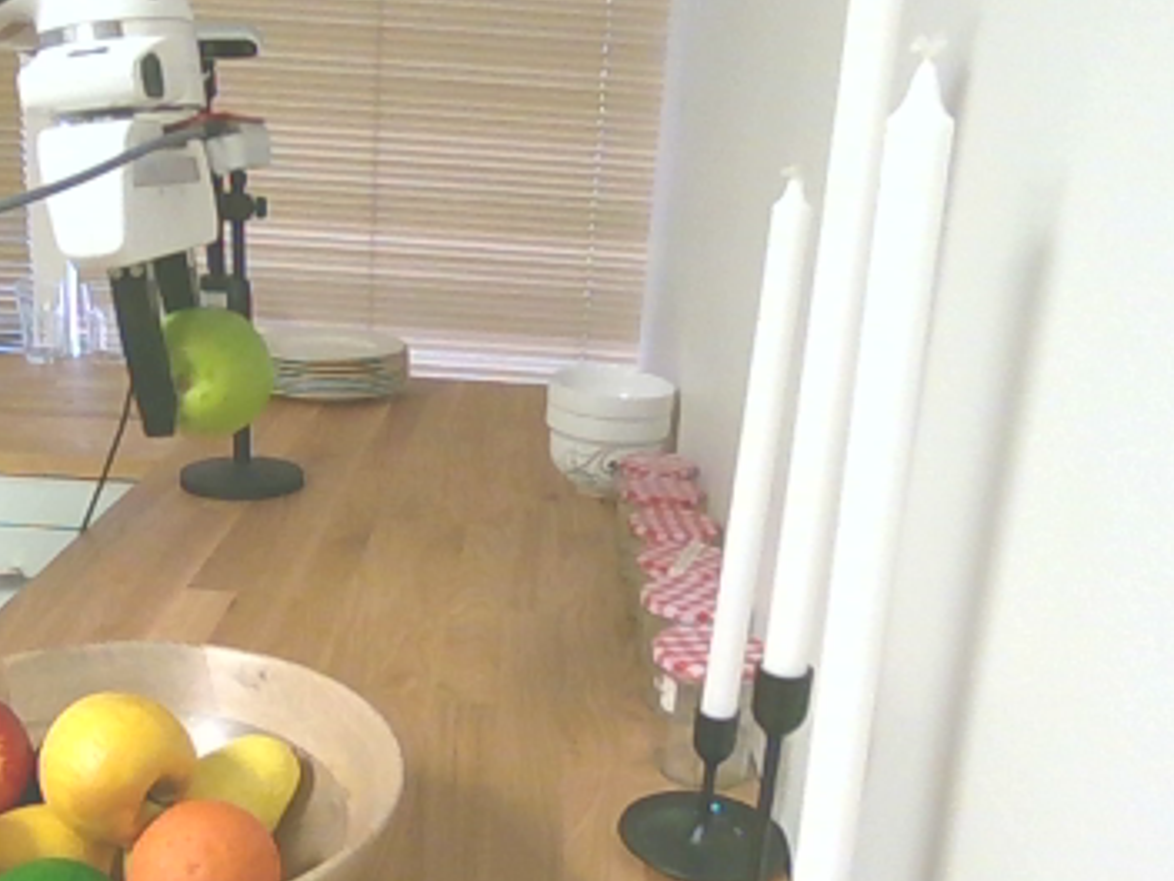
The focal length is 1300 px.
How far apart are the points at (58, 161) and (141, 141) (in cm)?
5.5
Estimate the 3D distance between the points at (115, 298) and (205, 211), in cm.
12.0
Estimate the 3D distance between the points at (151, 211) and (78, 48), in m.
0.09
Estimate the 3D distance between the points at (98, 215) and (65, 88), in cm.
6.4
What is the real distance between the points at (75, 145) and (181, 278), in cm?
14.4
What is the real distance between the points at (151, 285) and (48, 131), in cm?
9.9
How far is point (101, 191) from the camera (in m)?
0.65
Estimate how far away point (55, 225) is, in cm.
65.2
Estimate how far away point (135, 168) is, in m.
0.69
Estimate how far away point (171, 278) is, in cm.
78.3
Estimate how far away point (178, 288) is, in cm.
78.4
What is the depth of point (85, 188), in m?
0.65
